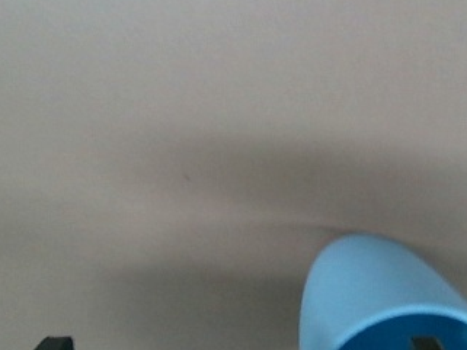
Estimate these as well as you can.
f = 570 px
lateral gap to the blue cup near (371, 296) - 1.8 in to the right
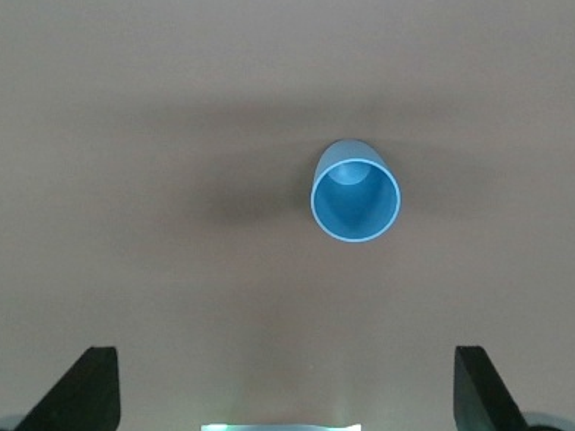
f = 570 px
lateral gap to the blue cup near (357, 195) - 1.7 in to the right
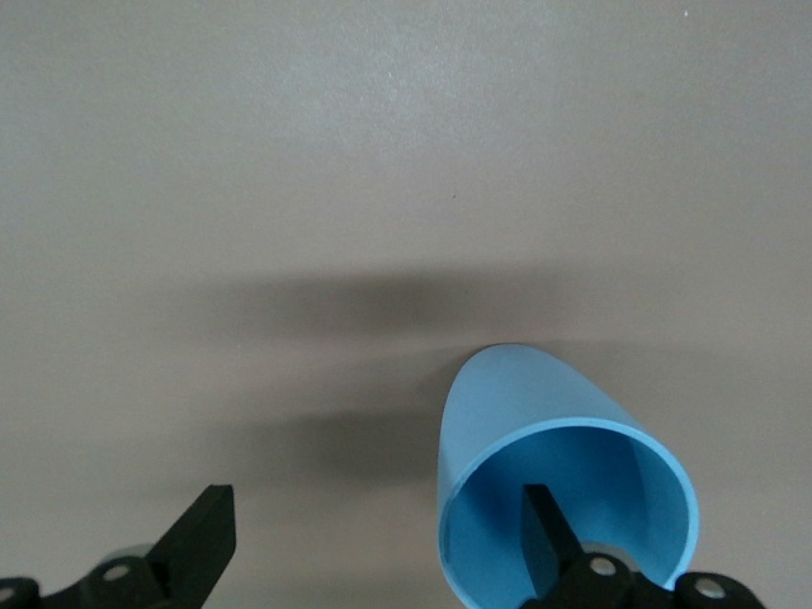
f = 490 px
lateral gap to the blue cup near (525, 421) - 1.8 in to the right
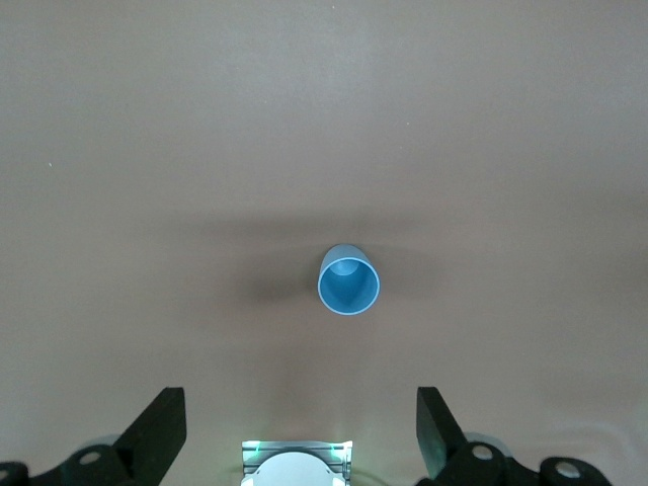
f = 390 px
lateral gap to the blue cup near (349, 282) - 1.7 in to the right
